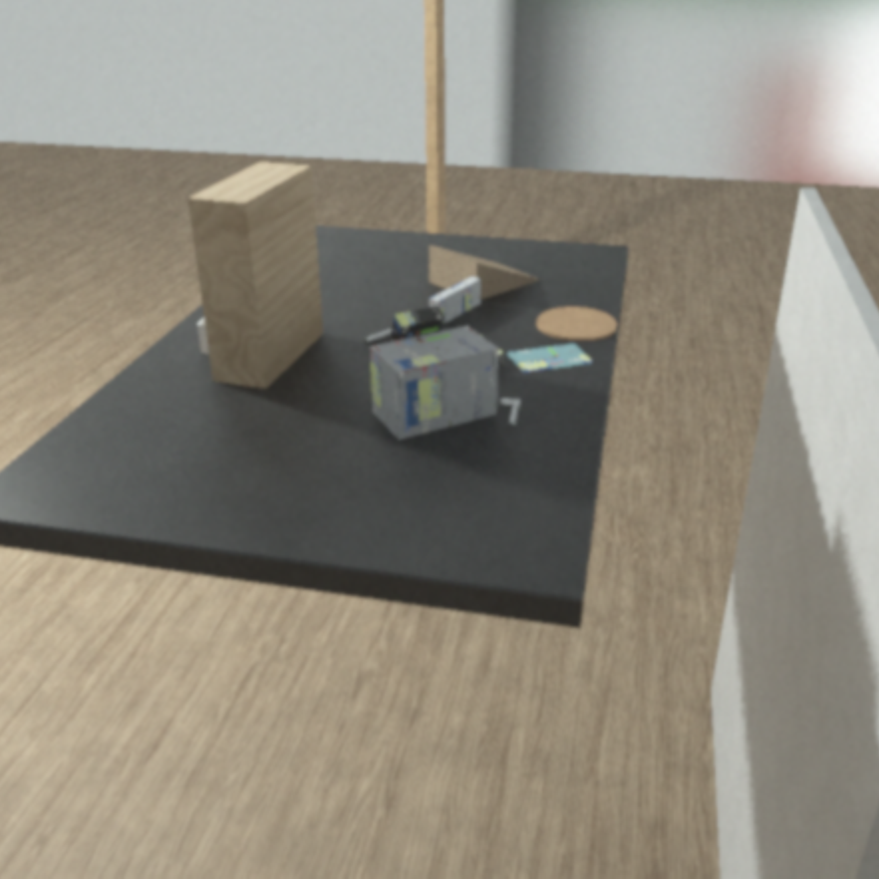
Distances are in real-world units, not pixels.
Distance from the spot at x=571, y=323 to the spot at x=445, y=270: 206 mm
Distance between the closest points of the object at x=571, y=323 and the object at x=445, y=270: 93 mm
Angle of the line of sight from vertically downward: 60 deg
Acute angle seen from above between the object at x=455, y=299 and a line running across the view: 54 deg
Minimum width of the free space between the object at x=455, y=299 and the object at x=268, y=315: 132 mm
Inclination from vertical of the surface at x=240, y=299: 0 deg
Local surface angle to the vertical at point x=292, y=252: 0 deg
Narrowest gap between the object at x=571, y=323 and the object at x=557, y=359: 11 mm
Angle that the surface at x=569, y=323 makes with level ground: 0 deg
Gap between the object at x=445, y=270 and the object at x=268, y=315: 212 mm
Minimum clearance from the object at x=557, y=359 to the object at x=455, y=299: 113 mm
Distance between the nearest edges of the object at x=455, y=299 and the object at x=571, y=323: 89 mm
